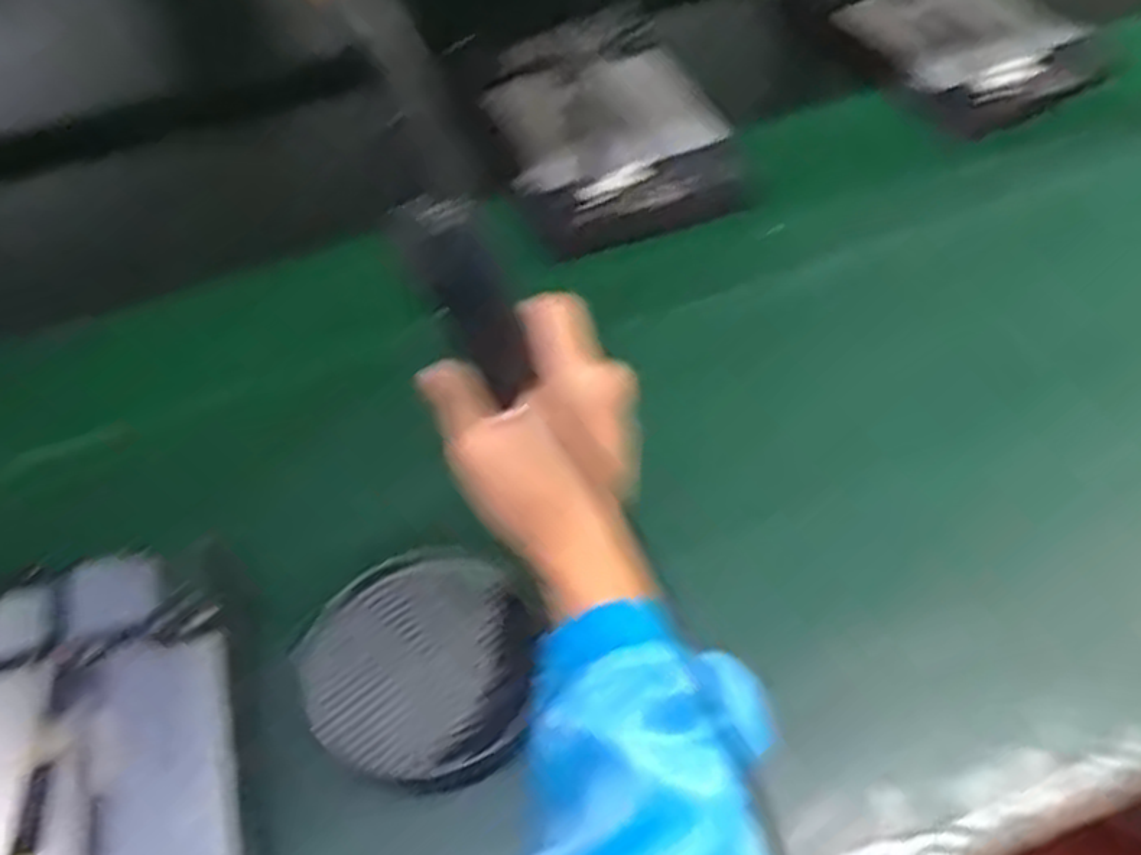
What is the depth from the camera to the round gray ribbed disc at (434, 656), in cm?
52.4
